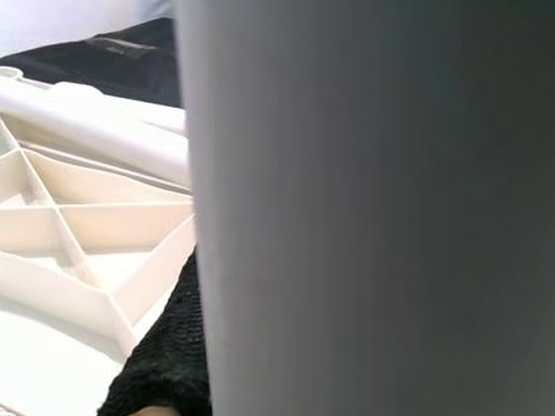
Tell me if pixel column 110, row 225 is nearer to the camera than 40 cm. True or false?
true
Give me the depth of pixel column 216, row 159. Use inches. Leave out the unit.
2.1
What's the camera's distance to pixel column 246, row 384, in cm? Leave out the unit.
6.1
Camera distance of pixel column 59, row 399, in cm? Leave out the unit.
22.2
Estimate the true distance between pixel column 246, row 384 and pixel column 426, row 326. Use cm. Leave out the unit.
2.4
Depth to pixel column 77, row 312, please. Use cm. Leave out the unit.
26.5
